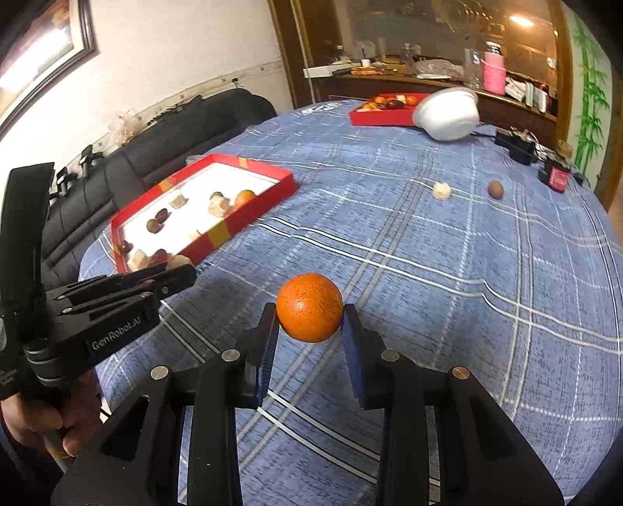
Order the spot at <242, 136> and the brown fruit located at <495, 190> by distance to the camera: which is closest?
brown fruit located at <495, 190>

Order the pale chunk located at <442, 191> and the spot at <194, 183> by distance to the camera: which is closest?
pale chunk located at <442, 191>

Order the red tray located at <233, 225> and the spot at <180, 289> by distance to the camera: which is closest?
spot at <180, 289>

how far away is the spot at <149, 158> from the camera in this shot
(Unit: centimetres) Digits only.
98.8

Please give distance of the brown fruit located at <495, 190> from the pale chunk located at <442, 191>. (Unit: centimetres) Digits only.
8.5

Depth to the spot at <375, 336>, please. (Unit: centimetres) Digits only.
8.7

